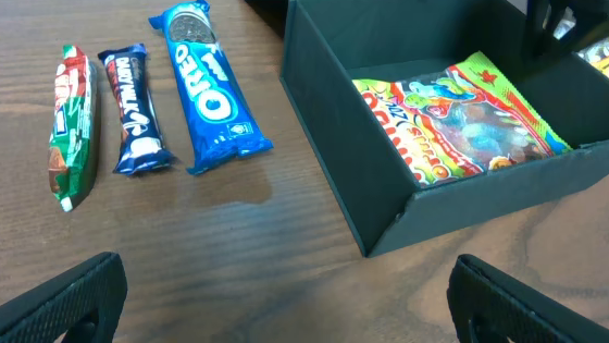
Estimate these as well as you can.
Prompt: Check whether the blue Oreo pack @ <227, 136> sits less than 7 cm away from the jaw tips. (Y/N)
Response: N

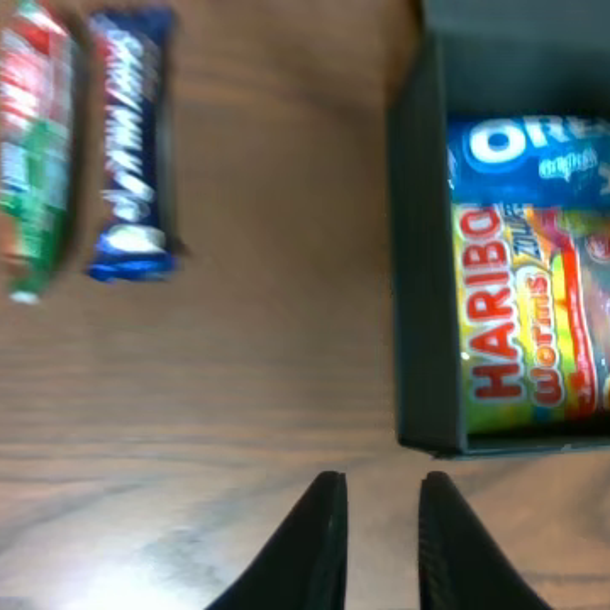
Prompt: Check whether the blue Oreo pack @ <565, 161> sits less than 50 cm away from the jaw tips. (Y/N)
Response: Y

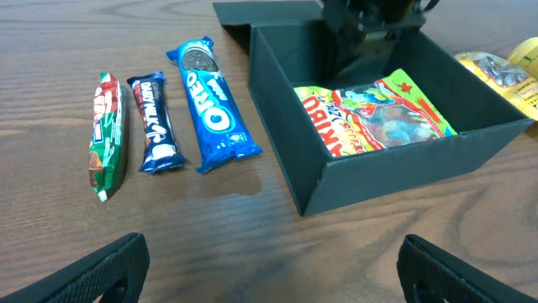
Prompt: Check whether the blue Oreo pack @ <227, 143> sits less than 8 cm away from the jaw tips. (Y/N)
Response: N

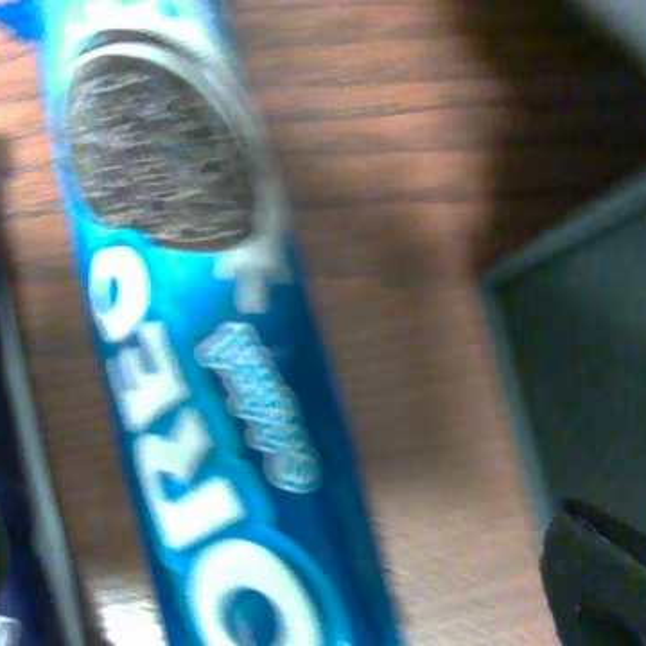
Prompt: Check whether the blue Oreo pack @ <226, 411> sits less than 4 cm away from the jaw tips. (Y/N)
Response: Y

